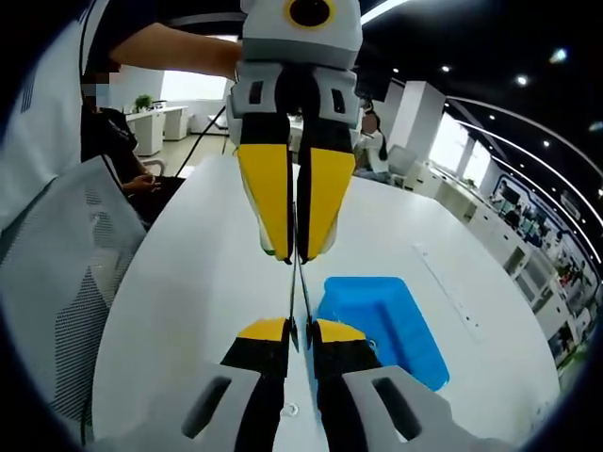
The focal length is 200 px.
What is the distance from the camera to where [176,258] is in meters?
0.25

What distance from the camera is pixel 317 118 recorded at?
0.302 ft

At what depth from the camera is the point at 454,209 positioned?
250.8 centimetres

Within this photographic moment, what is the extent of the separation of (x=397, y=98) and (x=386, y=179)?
3087mm

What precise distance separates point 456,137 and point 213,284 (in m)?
6.01

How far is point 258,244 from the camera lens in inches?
12.85

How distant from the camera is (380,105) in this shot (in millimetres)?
3618

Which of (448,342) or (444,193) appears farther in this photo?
(444,193)

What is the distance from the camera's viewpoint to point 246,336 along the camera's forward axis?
83 mm

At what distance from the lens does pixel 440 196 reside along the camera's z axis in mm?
2523

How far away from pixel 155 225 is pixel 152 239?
0.128 feet

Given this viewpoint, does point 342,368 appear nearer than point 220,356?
Yes

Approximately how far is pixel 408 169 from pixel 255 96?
8.192ft

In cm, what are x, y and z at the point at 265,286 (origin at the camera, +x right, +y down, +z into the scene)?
(-5.1, 7.6, 26.0)

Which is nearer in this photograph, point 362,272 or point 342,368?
point 342,368

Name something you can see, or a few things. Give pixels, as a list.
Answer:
- thin metal tweezers [294, 330]

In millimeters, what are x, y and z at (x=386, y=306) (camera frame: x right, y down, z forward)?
(125, 113, 265)

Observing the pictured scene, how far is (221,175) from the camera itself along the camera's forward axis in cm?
51.3
